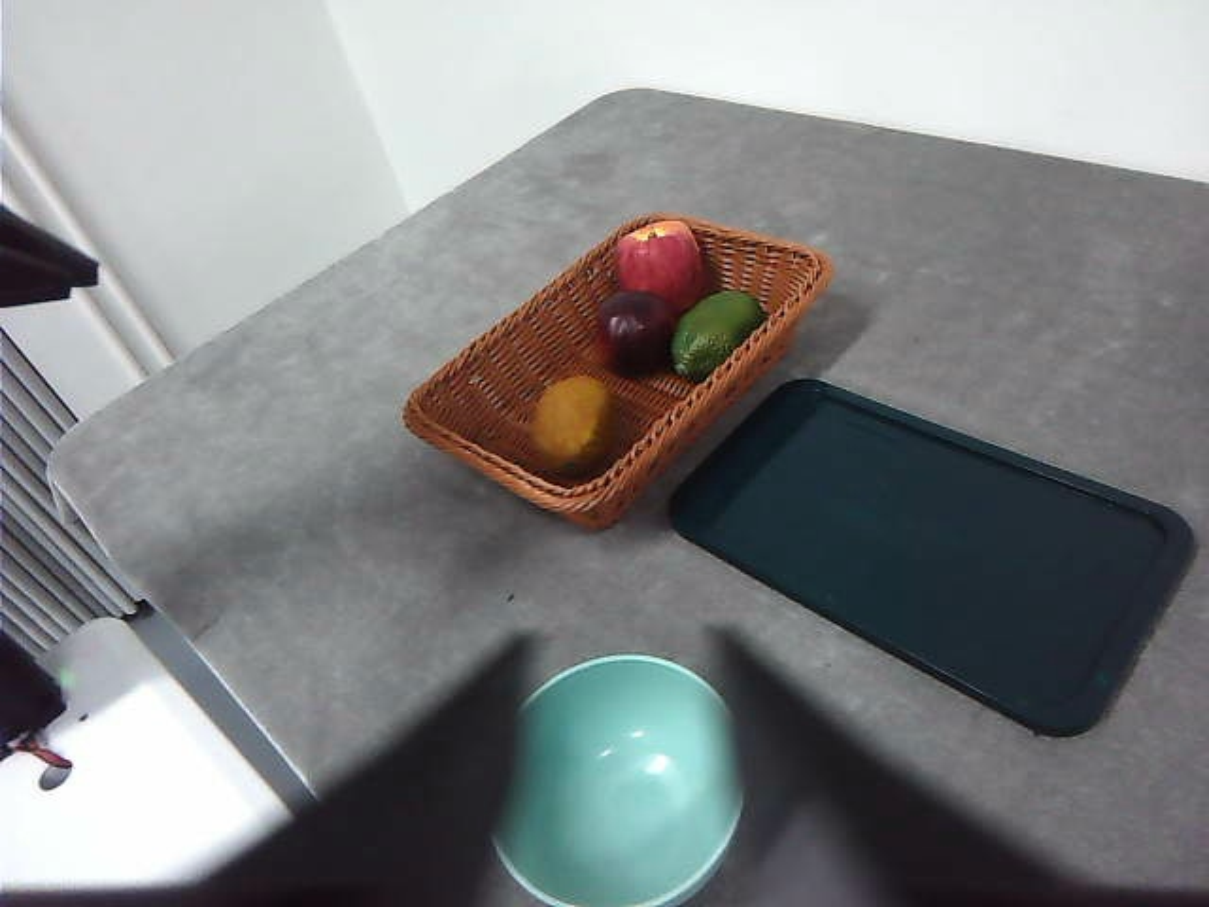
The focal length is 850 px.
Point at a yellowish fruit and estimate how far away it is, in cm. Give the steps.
Pixel: (573, 420)
Edge pixels: (531, 426), (614, 426)
Apparent size = 614 − 531 = 83 px
Real size ≈ 5.5 cm
Depth = focal length × real size / apparent size = 850 × 5.5 / 83 = 56.3 cm
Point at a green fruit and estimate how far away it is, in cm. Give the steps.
Pixel: (716, 331)
Edge pixels: (672, 370), (748, 294)
Apparent size = √((748 − 672)² + (370 − 294)²) = 107 px
Real size ≈ 7.7 cm
Depth = focal length × real size / apparent size = 850 × 7.7 / 107 = 61.2 cm
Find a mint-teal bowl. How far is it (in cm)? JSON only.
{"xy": [618, 779], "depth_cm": 43.1}
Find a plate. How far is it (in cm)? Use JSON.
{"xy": [936, 548], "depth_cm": 49.7}
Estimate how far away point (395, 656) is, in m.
0.52
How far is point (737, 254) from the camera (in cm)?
66.4
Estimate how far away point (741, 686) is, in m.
0.10
